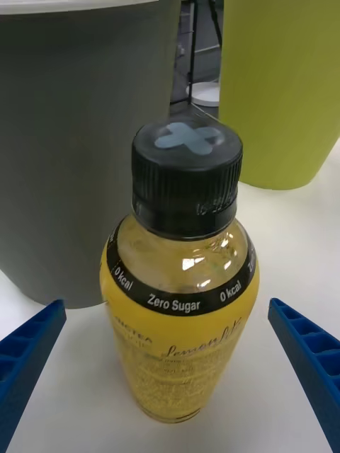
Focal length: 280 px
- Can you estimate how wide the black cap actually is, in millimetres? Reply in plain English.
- Something like 28 millimeters.
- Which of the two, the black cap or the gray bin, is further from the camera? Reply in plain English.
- The gray bin is the more distant one.
